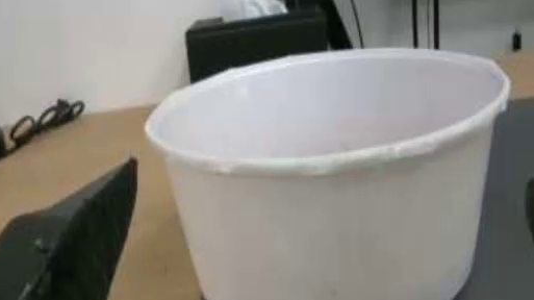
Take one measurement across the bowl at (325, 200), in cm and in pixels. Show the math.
Actual span ≈ 17.0 cm
Edges: (180, 217), (485, 182)
Apparent span = √((485 - 180)² + (217 - 182)²) = 307 px
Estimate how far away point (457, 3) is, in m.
3.091
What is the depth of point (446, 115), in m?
0.371
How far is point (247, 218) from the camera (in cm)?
24.9
